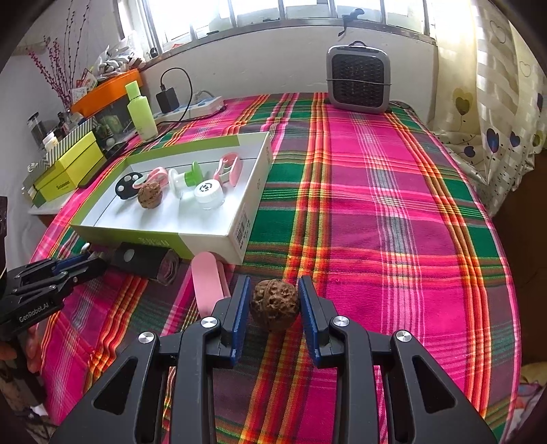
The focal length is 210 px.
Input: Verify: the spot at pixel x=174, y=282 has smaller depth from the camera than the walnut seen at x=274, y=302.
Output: no
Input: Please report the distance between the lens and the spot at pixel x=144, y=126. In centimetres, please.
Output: ~36.8 centimetres
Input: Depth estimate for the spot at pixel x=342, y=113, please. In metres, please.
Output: ~0.324 metres
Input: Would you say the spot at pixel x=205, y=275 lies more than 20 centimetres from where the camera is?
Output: no
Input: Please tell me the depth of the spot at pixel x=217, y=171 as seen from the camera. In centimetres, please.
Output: ~20.7 centimetres
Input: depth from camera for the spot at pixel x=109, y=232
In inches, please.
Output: ~6.1 inches
